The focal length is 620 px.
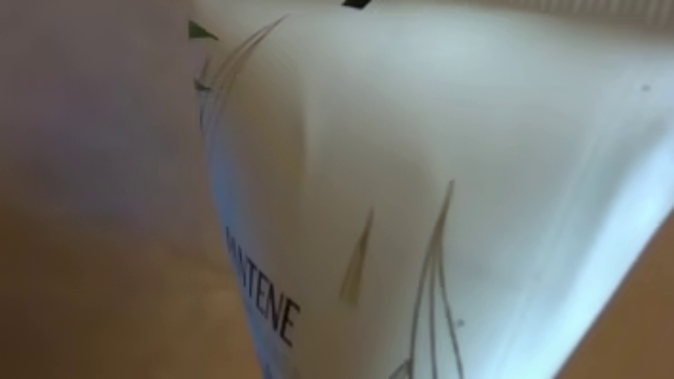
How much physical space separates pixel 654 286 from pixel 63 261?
247 mm

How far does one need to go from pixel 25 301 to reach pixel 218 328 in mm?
66

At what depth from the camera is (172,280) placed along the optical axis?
0.21m

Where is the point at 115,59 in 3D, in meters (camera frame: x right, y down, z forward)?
(-0.054, -0.032, 0.152)

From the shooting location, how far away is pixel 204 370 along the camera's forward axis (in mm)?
249

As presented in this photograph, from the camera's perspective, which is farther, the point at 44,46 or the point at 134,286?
the point at 134,286

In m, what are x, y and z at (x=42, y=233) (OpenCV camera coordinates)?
(-0.087, 0.013, 0.185)

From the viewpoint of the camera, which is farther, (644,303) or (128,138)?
(644,303)

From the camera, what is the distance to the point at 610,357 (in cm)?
31.5

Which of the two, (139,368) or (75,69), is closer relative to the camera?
(75,69)

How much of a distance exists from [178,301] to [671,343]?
0.848 feet

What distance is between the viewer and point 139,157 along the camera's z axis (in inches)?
6.80

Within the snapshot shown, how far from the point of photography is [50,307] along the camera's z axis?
0.21 metres

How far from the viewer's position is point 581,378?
12.71 inches

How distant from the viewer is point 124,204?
18.4cm

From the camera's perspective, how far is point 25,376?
228 millimetres

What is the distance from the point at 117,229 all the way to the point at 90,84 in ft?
0.17
